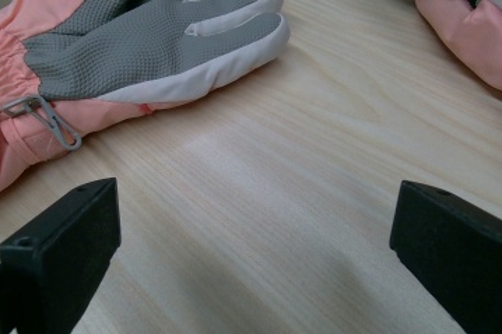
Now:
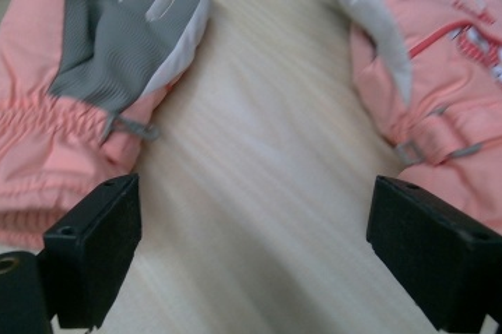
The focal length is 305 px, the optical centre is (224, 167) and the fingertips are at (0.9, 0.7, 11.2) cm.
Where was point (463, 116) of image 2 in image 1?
out of view
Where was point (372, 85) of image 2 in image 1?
[481, 34]
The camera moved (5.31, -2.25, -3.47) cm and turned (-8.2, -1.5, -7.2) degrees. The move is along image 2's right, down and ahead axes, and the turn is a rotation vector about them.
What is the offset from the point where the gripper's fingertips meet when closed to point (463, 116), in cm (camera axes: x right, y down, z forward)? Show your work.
Match in image 1: out of view, so can't triangulate
Depth by eye ≈ 13.2 cm
Right of the camera ≈ 10.5 cm
Down from the camera ≈ -2.2 cm
From the fingertips = (right, down, depth) - fingertips = (10.5, -2.2, 13.2) - (0.9, 0.7, 11.2) = (9.6, -2.9, 2.0) cm
Between the fingers? no
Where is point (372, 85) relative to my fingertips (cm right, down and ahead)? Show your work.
Match in image 1: (481, 34)
Lens distortion: small
Corrected for the turn = (481, 34) rotated by (8.2, 1.5, 7.2) degrees = (533, 13)
Shift in x = 533 - 372 = 161 px
Pixels from centre = 533 - 224 = 309 px
Depth = (focal length * move right - pixels from centre * move ahead) / shift = (305 * 5.31 - 309 * (-3.47)) / 161 = (1619.55 - (-1072.23)) / 161 = 2691.78 / 161 = 16.7 cm
Right of the camera = (x - centre x) * depth / focal length = (372 - 224) * 16.7 / 305 = 8.1 cm
Down from the camera = (y - centre y) * depth / focal length = (85 - 167) * 16.7 / 305 = -4.5 cm
From the fingertips = (right, down, depth) - fingertips = (8.1, -4.5, 16.7) - (0.9, 0.7, 11.2) = (7.2, -5.2, 5.5) cm
Between the fingers? no
